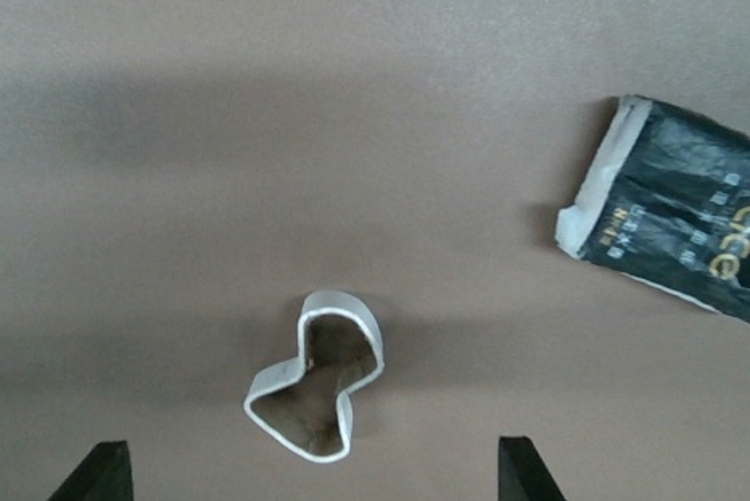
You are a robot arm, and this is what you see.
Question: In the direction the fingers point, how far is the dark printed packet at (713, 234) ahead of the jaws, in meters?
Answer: ~0.023 m

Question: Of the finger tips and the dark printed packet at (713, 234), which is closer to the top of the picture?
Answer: the dark printed packet at (713, 234)

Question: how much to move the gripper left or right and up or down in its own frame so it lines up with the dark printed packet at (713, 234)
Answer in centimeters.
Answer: 11.6 cm right / 5.4 cm up

